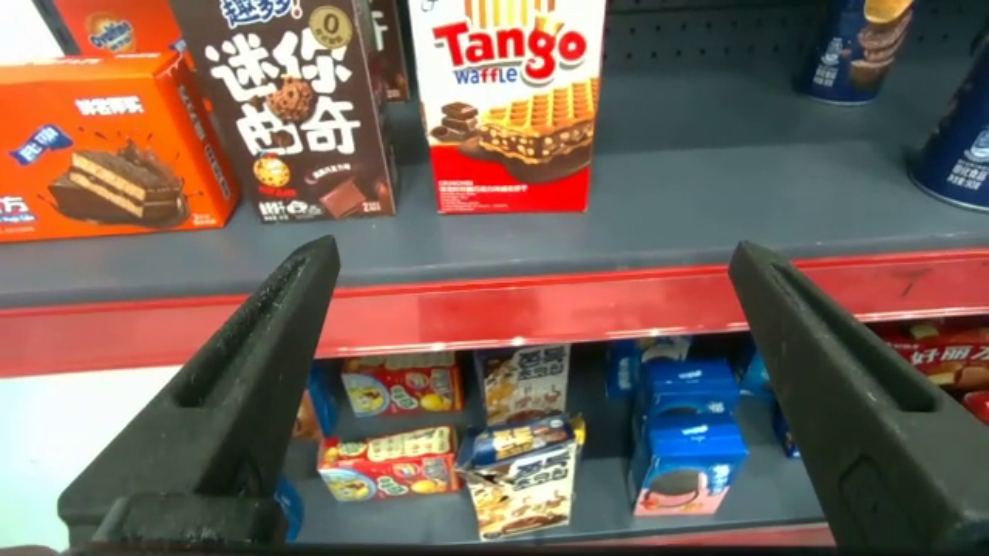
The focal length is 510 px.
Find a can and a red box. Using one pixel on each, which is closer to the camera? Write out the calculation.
Can: at (863, 36), depth ~ 40.3 cm
Red box: at (393, 465), depth ~ 56.6 cm
Compare the depths: 40.3 < 56.6
Closer to the camera: can
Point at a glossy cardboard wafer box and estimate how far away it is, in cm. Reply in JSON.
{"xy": [115, 169], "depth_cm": 29.5}
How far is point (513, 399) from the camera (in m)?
0.629
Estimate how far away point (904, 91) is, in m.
0.456
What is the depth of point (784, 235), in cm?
30.9
